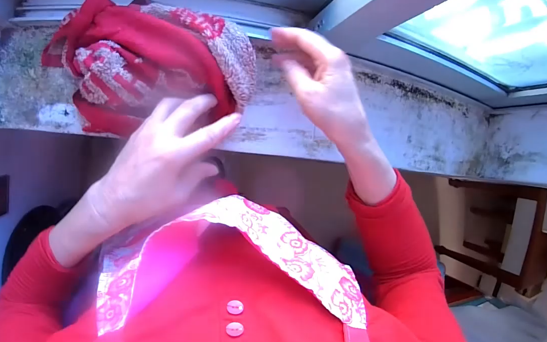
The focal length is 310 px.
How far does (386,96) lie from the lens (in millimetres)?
438

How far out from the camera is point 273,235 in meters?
0.278

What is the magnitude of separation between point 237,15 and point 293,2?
75mm

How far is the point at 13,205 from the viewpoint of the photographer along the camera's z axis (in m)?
0.496

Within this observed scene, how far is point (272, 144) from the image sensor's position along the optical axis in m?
0.388

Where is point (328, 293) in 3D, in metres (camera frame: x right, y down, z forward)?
(0.047, 0.094, 0.227)

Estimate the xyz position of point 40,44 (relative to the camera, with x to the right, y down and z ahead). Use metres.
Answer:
(-0.274, -0.157, 0.274)

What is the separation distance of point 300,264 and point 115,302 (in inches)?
5.98

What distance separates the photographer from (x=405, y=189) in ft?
1.034

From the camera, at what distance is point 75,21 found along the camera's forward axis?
0.248 metres

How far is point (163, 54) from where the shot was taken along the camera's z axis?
269 millimetres

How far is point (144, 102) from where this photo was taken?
292 mm

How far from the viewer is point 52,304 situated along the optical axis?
0.765ft

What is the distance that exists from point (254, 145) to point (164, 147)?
0.491ft

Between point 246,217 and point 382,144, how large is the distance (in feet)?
0.875

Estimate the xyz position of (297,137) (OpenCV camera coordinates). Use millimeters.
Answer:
(32, -42, 398)
